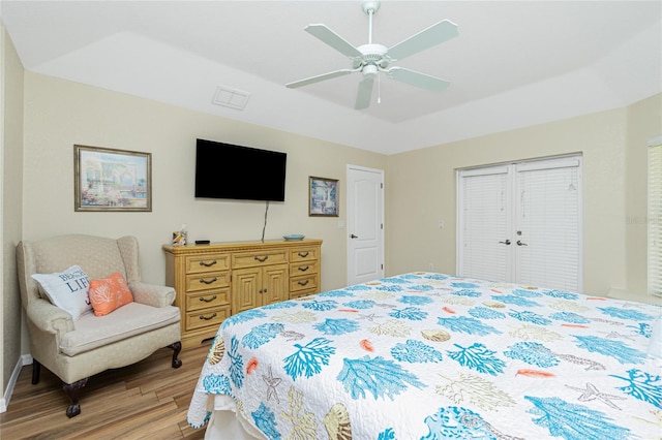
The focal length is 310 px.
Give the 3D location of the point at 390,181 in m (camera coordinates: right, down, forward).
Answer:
(1.04, -0.68, 5.47)

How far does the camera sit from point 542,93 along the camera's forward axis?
135 inches

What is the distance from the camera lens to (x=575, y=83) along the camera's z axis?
10.4ft

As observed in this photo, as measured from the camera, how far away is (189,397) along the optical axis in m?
2.18

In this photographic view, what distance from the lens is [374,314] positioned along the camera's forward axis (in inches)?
66.9

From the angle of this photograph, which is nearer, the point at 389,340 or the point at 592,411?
the point at 592,411

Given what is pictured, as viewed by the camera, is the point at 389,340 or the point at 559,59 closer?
the point at 389,340

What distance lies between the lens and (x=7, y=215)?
210 cm

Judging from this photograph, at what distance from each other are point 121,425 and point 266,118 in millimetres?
3233

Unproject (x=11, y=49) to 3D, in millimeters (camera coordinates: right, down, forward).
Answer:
(-2219, -1191, 2176)

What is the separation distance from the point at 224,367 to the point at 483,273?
394cm

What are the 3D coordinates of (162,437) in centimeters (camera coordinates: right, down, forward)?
(-95, 123, 177)

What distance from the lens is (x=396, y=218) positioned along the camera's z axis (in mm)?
5367

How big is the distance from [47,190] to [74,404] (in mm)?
1734

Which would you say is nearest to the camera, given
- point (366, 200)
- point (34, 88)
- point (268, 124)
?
point (34, 88)

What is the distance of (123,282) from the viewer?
8.61 feet

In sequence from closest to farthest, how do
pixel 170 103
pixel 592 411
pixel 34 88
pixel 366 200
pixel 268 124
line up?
1. pixel 592 411
2. pixel 34 88
3. pixel 170 103
4. pixel 268 124
5. pixel 366 200

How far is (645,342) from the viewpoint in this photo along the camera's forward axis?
1.33m

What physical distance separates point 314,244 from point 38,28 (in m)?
3.07

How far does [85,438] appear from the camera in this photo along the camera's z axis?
1.76 meters

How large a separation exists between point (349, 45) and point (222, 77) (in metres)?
1.87

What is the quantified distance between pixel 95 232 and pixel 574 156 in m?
5.11

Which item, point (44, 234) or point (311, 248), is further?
point (311, 248)
